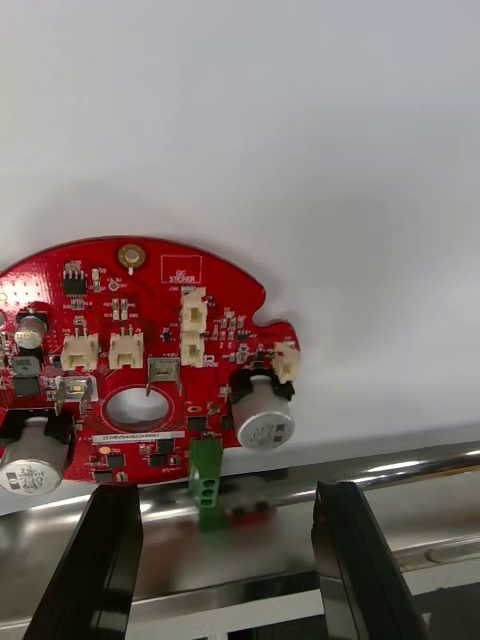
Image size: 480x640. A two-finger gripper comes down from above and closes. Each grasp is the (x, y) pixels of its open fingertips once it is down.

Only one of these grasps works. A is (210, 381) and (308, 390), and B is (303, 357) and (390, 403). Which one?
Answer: A

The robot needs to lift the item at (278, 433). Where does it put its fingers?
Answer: [[167, 392], [339, 393]]

